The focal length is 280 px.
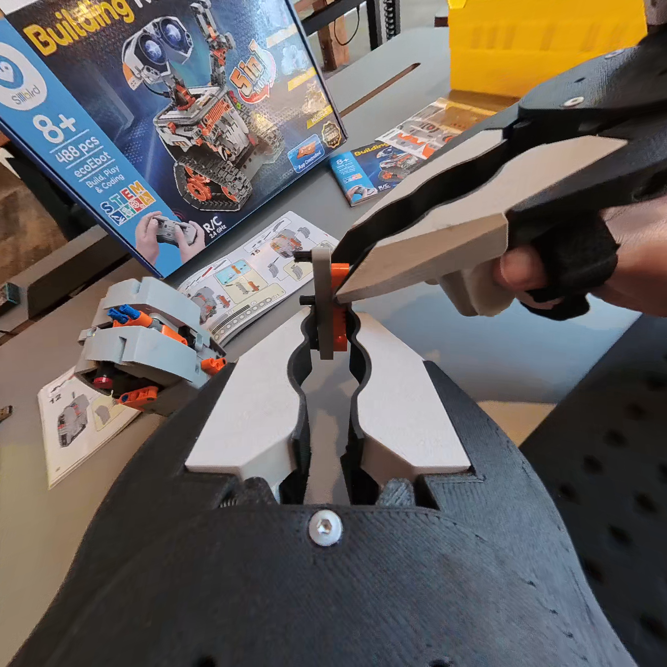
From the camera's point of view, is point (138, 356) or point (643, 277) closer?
point (643, 277)

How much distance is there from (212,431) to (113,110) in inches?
14.36

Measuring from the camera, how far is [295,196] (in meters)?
0.399

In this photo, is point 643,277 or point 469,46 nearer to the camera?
point 643,277

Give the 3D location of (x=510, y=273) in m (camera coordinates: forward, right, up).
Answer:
(0.113, 0.071, 0.024)

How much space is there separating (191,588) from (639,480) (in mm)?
210

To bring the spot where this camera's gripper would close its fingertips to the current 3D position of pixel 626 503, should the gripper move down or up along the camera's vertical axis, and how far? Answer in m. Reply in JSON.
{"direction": "down", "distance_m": 0.100}

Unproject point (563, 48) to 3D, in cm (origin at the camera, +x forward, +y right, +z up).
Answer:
(32.1, 26.4, 32.7)

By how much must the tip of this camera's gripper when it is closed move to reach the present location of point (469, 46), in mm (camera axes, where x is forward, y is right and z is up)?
(234, 189, 382)

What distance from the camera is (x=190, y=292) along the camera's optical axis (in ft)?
1.093

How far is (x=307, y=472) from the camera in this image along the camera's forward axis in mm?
205

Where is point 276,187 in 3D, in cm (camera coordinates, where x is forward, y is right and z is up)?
(36.9, -7.6, 19.3)

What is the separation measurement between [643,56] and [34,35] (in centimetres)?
42.0

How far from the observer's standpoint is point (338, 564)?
0.046 metres

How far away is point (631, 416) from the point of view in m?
0.159

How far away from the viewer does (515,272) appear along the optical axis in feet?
0.368

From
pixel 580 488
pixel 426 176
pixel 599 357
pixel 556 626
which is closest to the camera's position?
pixel 556 626

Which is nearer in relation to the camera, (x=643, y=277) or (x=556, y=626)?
(x=556, y=626)

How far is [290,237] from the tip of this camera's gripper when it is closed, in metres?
0.230

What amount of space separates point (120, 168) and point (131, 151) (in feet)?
0.068

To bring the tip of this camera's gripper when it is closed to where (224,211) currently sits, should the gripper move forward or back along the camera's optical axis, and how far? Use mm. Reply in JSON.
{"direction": "forward", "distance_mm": 194}

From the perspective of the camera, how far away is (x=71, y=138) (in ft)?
0.869

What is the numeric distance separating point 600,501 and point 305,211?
1.255ft

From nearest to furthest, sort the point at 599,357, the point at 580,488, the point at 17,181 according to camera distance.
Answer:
the point at 580,488 < the point at 599,357 < the point at 17,181

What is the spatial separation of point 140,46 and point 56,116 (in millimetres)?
104

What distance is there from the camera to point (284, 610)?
0.041 meters

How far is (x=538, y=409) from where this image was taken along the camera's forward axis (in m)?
0.190
